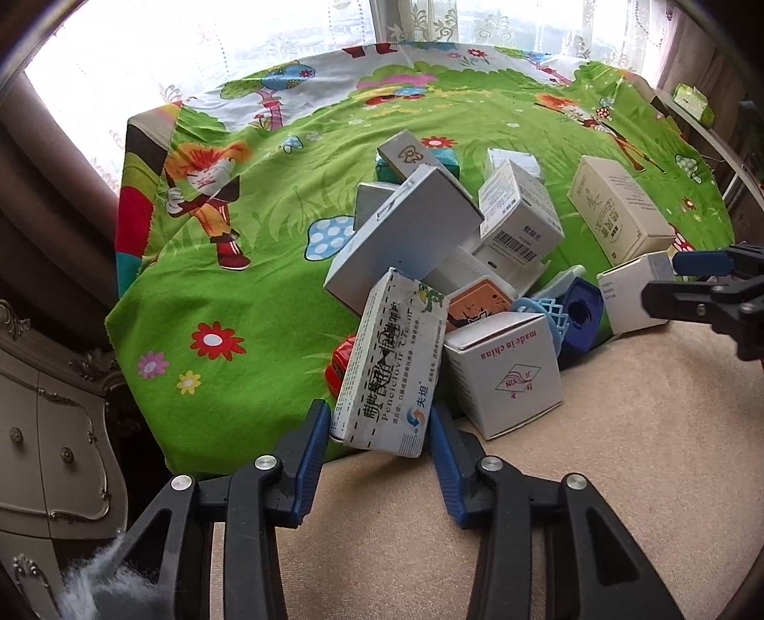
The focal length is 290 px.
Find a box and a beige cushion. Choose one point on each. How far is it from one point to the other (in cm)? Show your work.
Box: pixel (391, 377), depth ≈ 11.0 cm
Beige cushion: pixel (359, 539), depth ≈ 8.6 cm
Gap across the image ≈ 5.8 cm
Depth gap = 11.0 − 8.6 = 2.4 cm
Distance = √(gap across the image² + depth gap²) = √(5.8² + 2.4²) = 6.3 cm
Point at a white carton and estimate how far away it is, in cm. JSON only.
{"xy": [428, 216], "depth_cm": 12.8}
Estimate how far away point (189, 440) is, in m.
0.133
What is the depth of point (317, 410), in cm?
10.6
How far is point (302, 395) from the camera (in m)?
0.153
